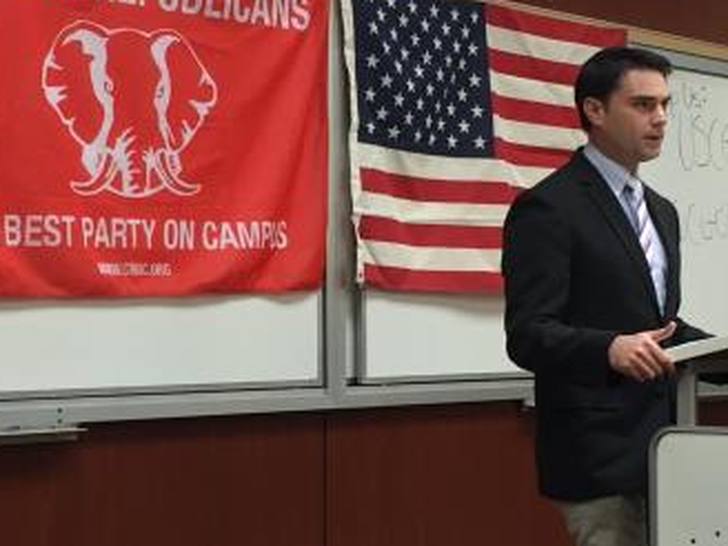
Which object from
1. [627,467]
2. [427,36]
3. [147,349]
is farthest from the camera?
[427,36]

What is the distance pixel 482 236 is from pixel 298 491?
1067 mm

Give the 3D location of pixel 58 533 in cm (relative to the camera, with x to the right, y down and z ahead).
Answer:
(-74, 64, 405)

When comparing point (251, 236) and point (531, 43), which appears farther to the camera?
point (531, 43)

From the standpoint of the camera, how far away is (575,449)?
3293 mm

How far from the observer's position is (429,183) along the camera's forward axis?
16.6 feet

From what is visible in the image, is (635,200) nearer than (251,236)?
Yes

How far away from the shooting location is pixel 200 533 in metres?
4.41

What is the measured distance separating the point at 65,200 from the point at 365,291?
116cm

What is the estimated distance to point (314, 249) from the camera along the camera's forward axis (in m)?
4.65

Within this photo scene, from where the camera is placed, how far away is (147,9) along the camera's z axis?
4215 millimetres

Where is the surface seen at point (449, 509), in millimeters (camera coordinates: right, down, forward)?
(259, 727, 5232)

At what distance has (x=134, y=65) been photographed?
4172mm

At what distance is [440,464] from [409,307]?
20.4 inches

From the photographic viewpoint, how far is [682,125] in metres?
6.18

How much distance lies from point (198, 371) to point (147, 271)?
33 centimetres

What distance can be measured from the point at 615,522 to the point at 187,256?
1.45 m

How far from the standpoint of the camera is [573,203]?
10.9 feet

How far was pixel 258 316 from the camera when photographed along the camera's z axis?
4537 millimetres

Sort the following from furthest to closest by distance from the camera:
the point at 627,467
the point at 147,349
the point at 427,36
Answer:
the point at 427,36, the point at 147,349, the point at 627,467

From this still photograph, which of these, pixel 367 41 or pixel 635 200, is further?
pixel 367 41

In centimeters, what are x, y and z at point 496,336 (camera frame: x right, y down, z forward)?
(42, 20, 539)

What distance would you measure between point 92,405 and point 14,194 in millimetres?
567
